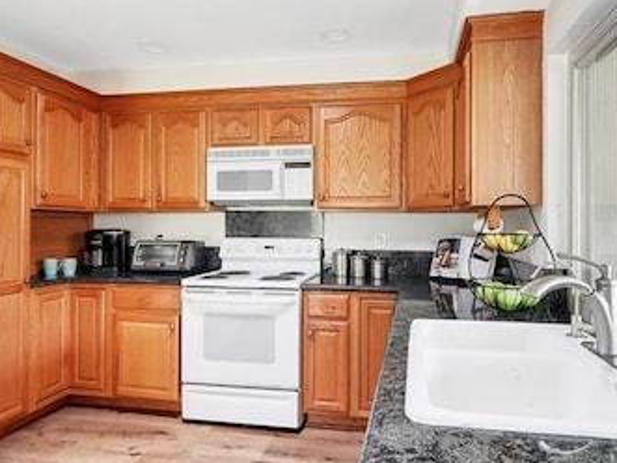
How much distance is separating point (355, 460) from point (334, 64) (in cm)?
247

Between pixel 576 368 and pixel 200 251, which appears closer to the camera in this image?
pixel 576 368

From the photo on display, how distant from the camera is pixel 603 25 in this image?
1671mm

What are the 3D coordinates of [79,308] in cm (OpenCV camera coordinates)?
(-147, 49, 312)

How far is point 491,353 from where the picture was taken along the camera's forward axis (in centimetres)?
141

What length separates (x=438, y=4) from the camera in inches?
93.1

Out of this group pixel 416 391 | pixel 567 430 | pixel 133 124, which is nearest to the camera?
pixel 567 430

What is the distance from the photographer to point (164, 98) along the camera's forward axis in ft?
10.9

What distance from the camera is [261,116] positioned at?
317 centimetres

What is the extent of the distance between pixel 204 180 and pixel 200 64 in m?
0.88

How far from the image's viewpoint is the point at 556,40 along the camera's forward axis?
193 cm

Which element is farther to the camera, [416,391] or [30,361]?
[30,361]

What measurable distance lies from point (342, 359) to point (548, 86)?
71.6 inches

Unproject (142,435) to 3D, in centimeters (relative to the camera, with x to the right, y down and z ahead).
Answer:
(-94, 116, 279)

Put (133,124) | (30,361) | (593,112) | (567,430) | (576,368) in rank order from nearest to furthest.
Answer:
1. (567,430)
2. (576,368)
3. (593,112)
4. (30,361)
5. (133,124)

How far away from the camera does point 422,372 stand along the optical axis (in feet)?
3.57

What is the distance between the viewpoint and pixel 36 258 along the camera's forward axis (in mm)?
3150

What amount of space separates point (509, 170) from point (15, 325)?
9.03 feet

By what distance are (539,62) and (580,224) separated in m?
0.77

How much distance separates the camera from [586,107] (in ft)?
6.57

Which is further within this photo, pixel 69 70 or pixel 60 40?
pixel 69 70

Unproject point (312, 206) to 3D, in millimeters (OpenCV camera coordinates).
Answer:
(33, -184, 3291)

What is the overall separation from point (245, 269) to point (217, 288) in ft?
1.86
